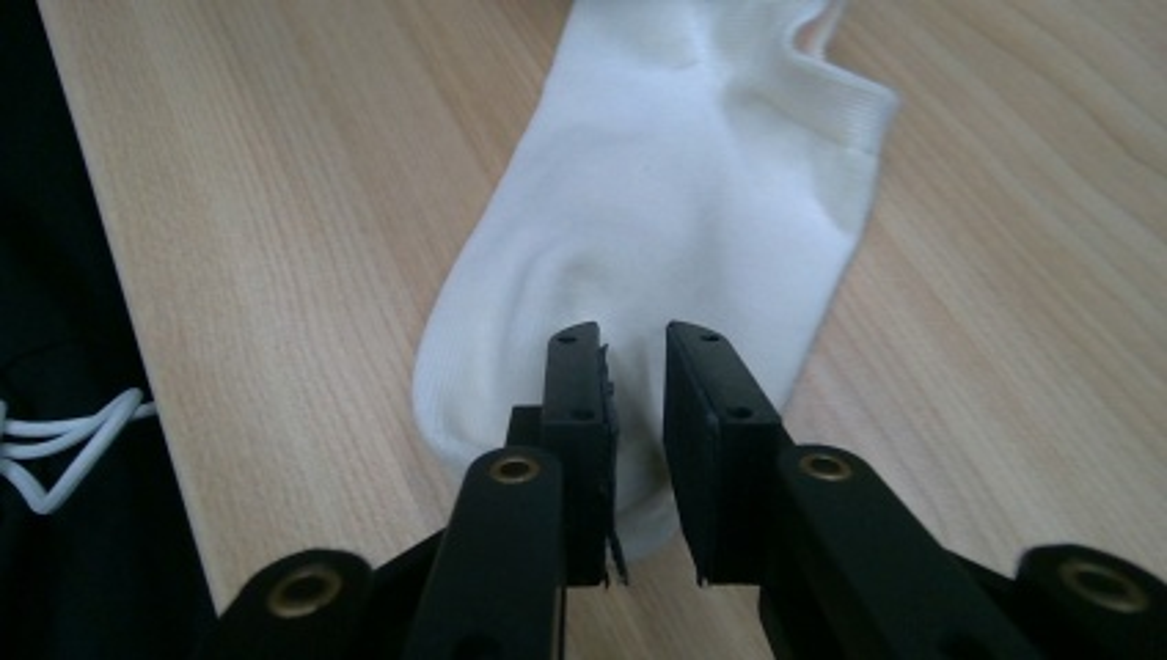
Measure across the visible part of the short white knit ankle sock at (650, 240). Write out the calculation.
Physical span ≈ 7.7 cm
Endpoints: (507, 175), (817, 318)
Apparent span = sqrt((817 - 507)^2 + (318 - 175)^2) = 341 px
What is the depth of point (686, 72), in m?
0.144
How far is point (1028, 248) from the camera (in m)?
0.138
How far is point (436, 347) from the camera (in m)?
0.112
